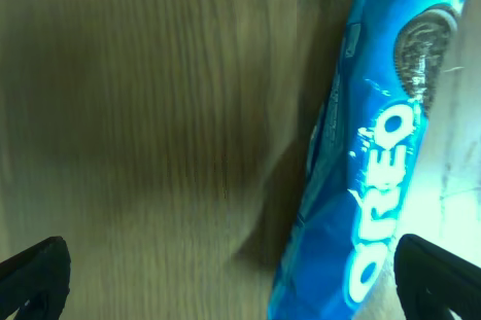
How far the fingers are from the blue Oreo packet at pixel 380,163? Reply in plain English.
From the fingertips, the distance to the blue Oreo packet at pixel 380,163 comes to 3.0 inches.

